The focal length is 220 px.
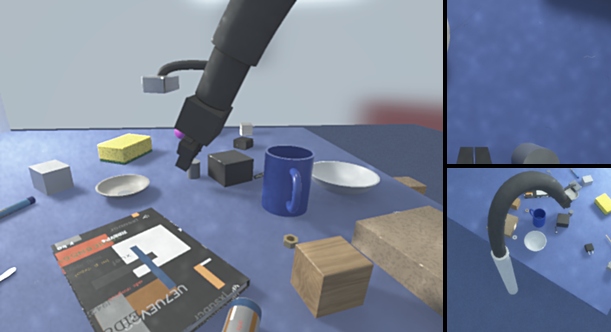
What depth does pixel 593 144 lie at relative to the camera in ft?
0.583

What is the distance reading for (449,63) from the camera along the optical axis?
154 millimetres

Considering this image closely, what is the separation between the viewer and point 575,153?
0.172m

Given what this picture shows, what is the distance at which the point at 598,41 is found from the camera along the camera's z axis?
0.195 m

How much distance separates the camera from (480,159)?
0.102 meters
